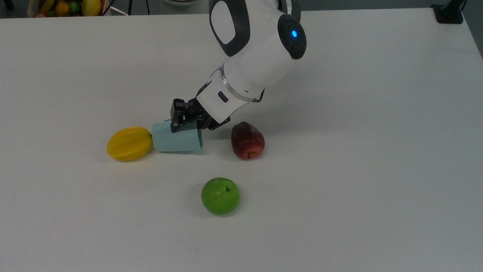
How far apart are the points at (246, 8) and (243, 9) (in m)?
0.005
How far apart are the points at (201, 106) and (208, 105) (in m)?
0.083
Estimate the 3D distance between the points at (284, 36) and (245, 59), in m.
0.074
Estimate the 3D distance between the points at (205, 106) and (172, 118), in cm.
14.1
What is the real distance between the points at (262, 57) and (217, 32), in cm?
9.8
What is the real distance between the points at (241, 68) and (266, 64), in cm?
4.8
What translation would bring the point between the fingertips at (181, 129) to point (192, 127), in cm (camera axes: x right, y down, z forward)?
2.6, -0.5, 0.0
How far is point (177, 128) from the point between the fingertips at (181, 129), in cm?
3.7
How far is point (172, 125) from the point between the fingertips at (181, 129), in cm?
3.9
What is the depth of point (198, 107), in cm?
76.9
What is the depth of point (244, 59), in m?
0.635
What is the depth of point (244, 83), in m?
0.662
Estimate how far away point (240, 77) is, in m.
0.658
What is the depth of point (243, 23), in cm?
62.3
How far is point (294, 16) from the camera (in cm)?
70.0
